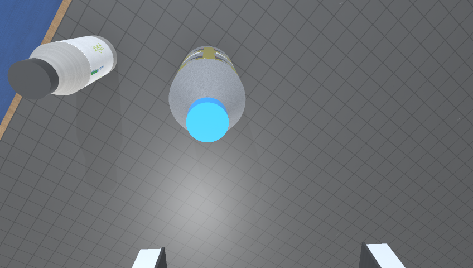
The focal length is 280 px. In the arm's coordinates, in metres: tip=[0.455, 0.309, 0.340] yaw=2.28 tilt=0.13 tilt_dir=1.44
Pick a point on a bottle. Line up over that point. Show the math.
Bottle: at (207, 86)
Where the gripper would land: (226, 95)
Error right in the picture ≈ -0.022 m
Error up in the picture ≈ 0.051 m
Picture right, in the arm's axes = (cos(yaw), sin(yaw)) = (cos(2.28), sin(2.28)) = (-0.651, 0.759)
Picture up, in the arm's axes = (-sin(yaw), cos(yaw)) = (-0.759, -0.651)
Move = error right × picture right + error up × picture up = -0.022 × (-0.651, 0.759) + 0.051 × (-0.759, -0.651) = (-0.024, -0.050) m
Target = tip + move = (0.455, 0.309) + (-0.024, -0.050) = (0.431, 0.259) m
Length of the move = √((-0.024)² + (-0.050)²) = 0.055 m
Lined up before the move (within 0.02 m)? 0.055 ≥ 0.02, so no
